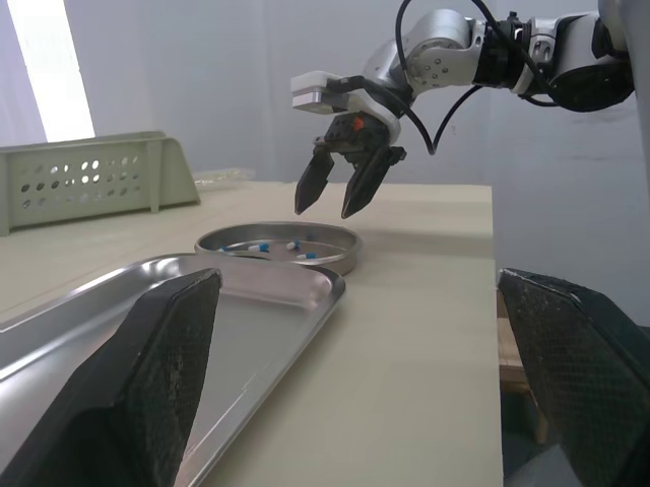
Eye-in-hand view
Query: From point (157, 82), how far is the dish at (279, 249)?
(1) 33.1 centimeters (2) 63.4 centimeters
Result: 2
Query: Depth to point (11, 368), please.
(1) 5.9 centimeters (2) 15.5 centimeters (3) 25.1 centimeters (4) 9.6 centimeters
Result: 3
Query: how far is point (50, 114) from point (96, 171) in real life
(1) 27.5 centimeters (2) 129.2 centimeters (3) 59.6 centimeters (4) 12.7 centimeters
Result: 3
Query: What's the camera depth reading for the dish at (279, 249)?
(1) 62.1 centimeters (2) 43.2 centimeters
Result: 2
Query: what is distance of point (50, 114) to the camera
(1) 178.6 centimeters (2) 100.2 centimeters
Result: 2
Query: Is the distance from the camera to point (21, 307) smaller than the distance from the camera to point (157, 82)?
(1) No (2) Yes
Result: 2
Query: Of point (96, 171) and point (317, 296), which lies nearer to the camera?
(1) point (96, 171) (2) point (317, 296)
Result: 2
